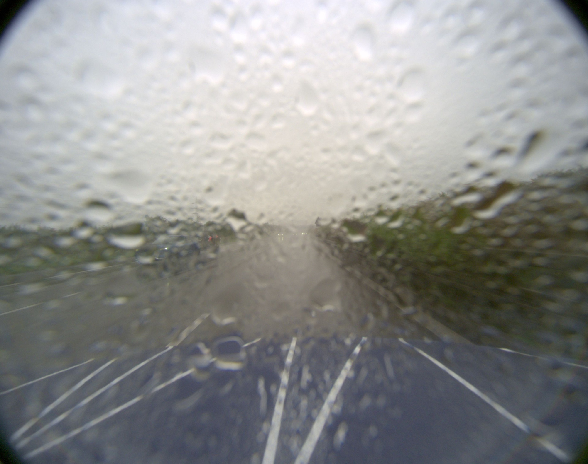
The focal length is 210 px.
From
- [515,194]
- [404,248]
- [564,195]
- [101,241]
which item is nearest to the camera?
[564,195]

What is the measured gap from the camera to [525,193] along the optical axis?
11.5 ft

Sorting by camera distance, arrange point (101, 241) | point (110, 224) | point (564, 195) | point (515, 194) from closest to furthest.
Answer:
point (564, 195)
point (515, 194)
point (101, 241)
point (110, 224)

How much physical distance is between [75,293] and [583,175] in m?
39.7

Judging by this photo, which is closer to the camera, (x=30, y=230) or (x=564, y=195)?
(x=564, y=195)

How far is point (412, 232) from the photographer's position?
448 centimetres

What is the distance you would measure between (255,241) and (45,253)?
63.4 ft

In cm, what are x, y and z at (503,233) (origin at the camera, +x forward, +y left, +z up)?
(368, -371, 2)

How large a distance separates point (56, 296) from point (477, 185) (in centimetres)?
1127

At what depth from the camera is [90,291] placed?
6503mm

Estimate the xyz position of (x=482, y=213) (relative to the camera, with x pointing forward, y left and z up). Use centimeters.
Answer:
(396, -360, 39)

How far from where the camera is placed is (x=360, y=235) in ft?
26.1

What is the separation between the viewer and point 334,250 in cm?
1563

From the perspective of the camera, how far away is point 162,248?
11.2m

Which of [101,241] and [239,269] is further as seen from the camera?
[101,241]

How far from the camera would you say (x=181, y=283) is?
7071 millimetres

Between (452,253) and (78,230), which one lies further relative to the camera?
(78,230)

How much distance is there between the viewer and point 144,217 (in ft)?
92.1

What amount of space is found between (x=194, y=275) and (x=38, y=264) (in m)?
12.8

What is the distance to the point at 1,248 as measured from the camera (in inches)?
514

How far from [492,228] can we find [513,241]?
0.38 meters

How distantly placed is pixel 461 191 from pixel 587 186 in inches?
58.0

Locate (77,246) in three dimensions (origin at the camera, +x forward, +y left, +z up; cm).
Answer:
(1750, 1841, -105)
